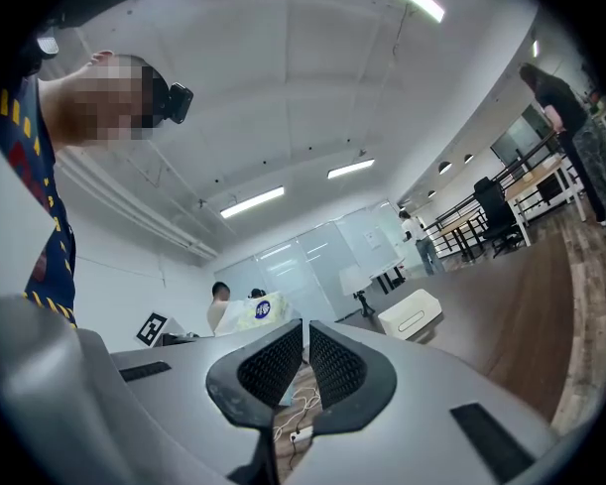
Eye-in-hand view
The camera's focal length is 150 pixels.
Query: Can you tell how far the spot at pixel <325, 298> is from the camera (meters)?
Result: Its depth is about 3.098 m.
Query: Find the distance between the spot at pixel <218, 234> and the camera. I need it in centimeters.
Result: Its depth is about 348.1 cm.
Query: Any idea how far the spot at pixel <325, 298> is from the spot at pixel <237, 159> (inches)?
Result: Looks like 130.6 in.
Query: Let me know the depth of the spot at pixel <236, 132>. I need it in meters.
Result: Depth: 2.074 m.
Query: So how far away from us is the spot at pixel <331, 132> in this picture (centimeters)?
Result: Approximately 283.0 cm.
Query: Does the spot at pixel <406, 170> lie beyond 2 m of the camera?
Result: yes
